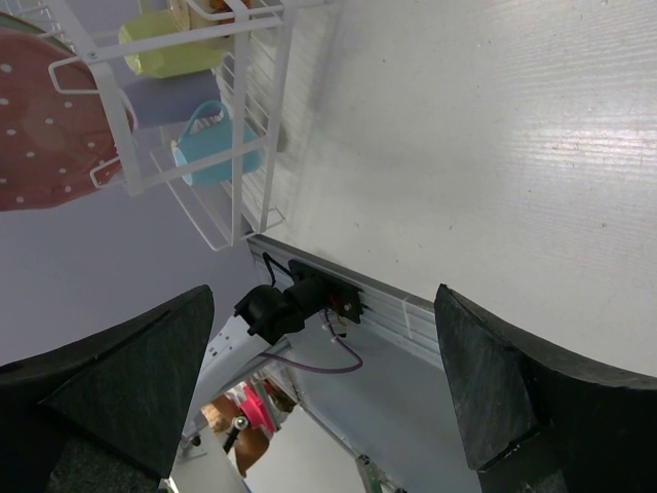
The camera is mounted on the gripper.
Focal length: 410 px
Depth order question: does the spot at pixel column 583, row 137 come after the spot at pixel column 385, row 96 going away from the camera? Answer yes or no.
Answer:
no
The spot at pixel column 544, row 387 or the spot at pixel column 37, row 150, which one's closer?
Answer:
the spot at pixel column 544, row 387
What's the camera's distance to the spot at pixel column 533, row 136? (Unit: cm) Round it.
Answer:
31 cm
